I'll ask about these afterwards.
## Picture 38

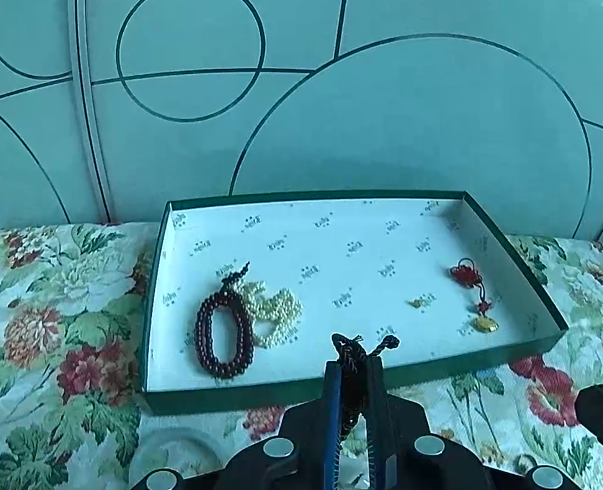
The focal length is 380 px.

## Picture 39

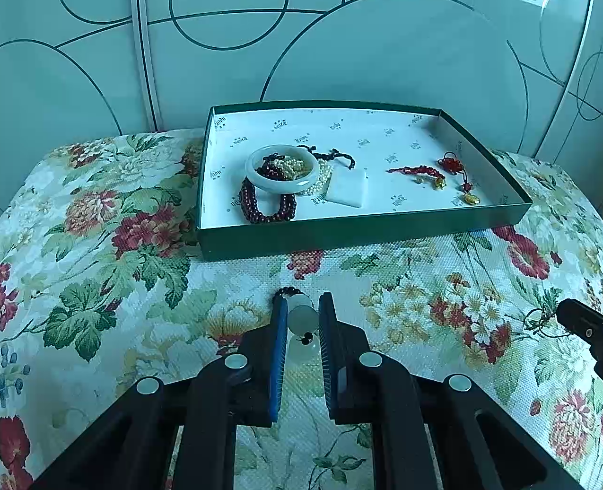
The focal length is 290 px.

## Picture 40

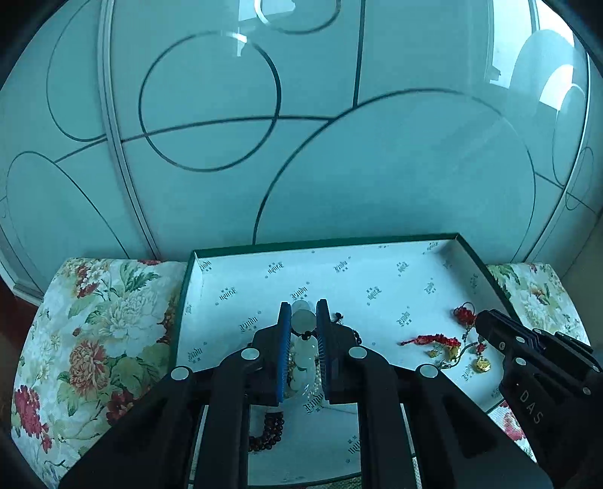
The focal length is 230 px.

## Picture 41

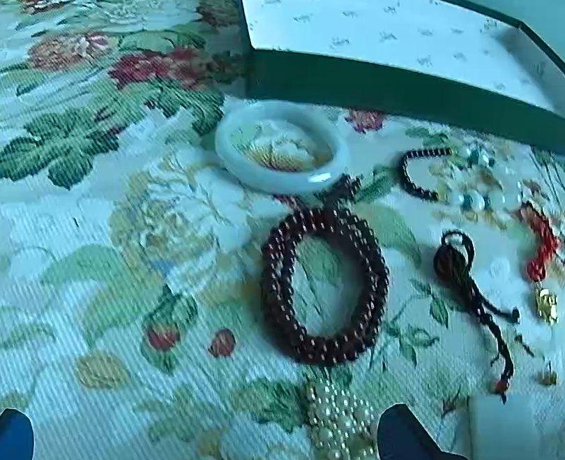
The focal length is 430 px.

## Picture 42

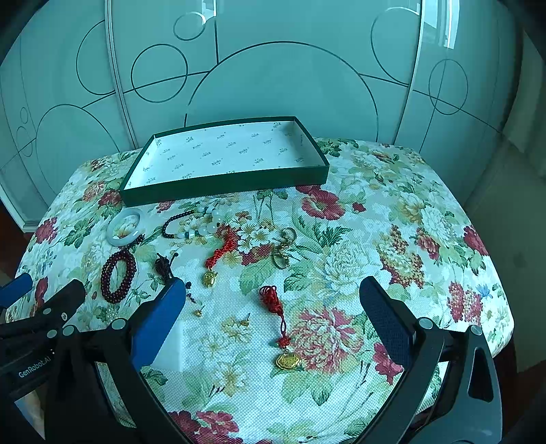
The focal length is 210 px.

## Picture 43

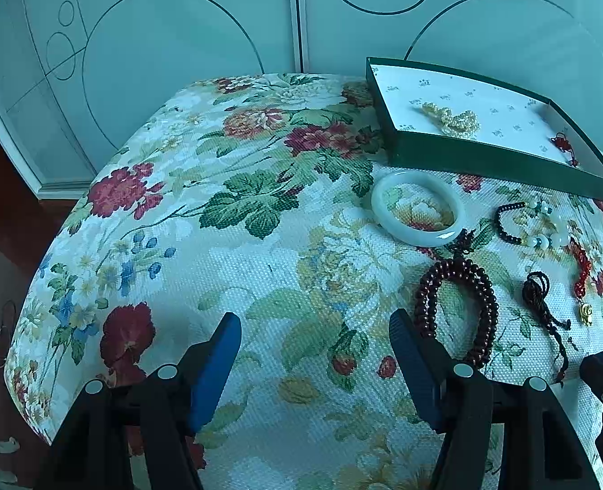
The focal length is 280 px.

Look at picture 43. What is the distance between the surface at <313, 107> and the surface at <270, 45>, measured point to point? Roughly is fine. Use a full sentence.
Measured point to point, the surface at <313, 107> and the surface at <270, 45> are 196 mm apart.

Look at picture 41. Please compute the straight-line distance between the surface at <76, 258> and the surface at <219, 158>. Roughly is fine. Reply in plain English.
Straight-line distance, the surface at <76, 258> to the surface at <219, 158>: 85 mm.

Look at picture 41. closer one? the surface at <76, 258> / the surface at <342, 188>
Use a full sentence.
Looking at the surface at <76, 258> and the surface at <342, 188>, what sits nearer the lens is the surface at <76, 258>.

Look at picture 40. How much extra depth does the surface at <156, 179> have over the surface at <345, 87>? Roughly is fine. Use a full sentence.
The difference in camera distance, the surface at <156, 179> minus the surface at <345, 87>, is 50 mm.

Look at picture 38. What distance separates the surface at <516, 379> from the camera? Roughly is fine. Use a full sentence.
The camera's distance to the surface at <516, 379> comes out to 259 mm.

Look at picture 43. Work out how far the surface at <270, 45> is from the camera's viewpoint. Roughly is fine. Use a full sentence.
The camera sees the surface at <270, 45> at a depth of 359 mm.

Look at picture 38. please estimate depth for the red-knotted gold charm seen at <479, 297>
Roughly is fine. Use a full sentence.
The red-knotted gold charm seen at <479, 297> lies at roughly 328 mm from the camera.

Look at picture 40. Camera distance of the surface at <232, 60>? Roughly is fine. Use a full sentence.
The surface at <232, 60> appears at a camera distance of 143 mm.

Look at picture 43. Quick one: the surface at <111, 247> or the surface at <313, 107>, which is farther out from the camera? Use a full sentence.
Looking at the surface at <313, 107> and the surface at <111, 247>, the one further back is the surface at <313, 107>.

